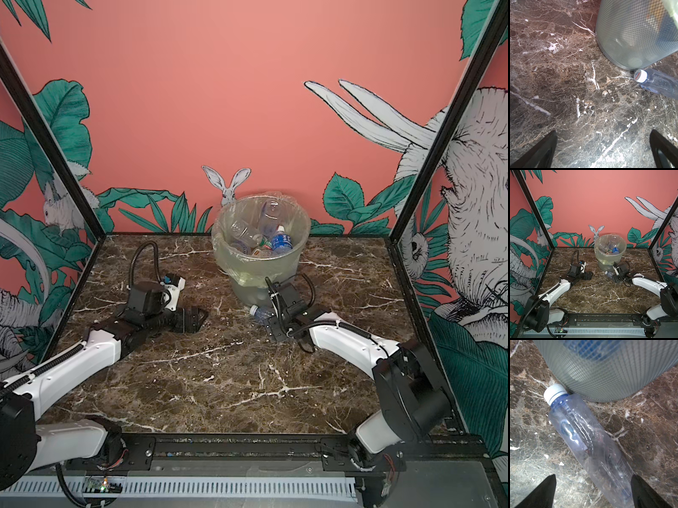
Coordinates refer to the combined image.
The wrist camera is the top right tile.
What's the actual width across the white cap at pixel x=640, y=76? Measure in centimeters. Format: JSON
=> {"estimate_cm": 3.3}
